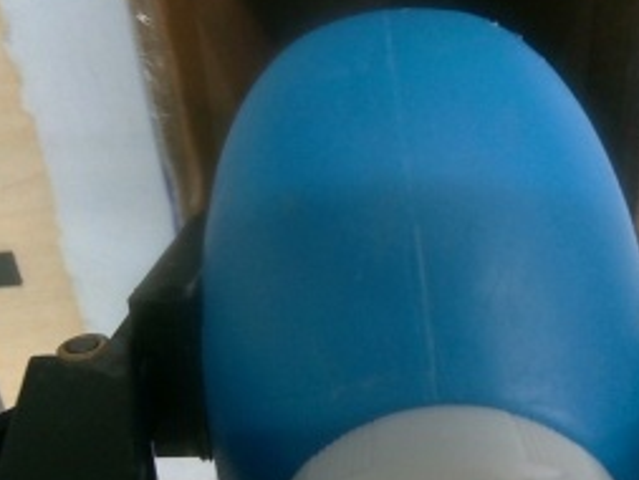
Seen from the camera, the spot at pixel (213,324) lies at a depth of 7.7 centimeters.
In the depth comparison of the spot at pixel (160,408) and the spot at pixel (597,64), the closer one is the spot at pixel (160,408).
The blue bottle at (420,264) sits 6.8 centimeters from the camera.
